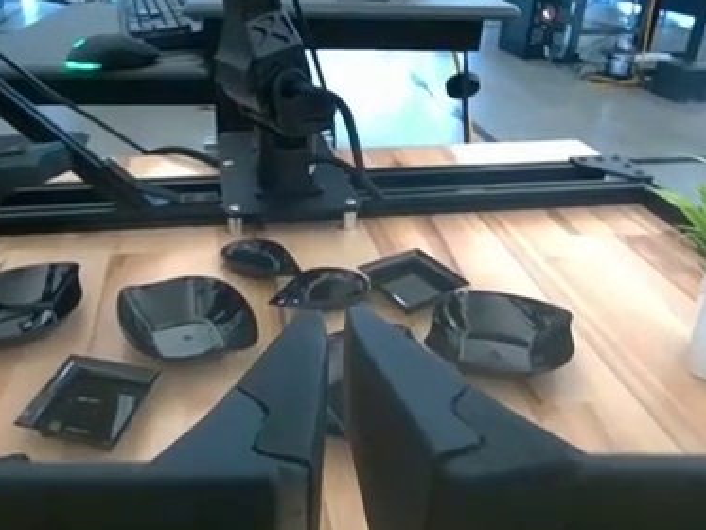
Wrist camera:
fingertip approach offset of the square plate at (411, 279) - 34 centimetres
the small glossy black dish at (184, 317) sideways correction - left by 8 centimetres
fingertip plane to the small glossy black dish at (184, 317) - 28 centimetres
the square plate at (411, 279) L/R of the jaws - right
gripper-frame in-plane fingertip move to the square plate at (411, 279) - right by 9 centimetres, down by 15 centimetres
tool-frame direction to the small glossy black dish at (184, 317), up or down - down
